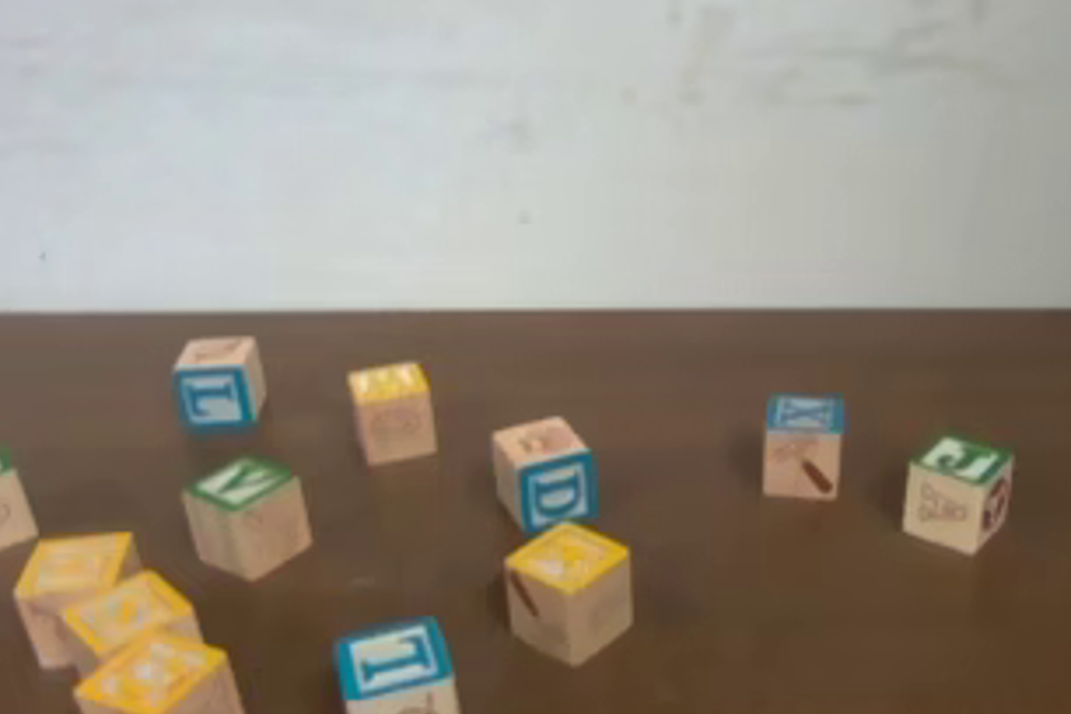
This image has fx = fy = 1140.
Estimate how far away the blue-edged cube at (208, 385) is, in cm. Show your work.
True span ≈ 3.7 cm
Edges: (176, 385), (264, 385)
Apparent span = 264 - 176 = 88 px
Distance = focal length · true span / apparent span = 1140 · 3.7 / 88 = 47.9 cm
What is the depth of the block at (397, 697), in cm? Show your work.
True span ≈ 2.9 cm
Edges: (348, 710), (454, 684)
Apparent span = √((454 - 348)² + (710 - 684)²) = 109 px
Distance = focal length · true span / apparent span = 1140 · 2.9 / 109 = 30.3 cm
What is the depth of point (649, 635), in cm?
38.4
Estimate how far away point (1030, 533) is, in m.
0.44
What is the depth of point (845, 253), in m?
0.62
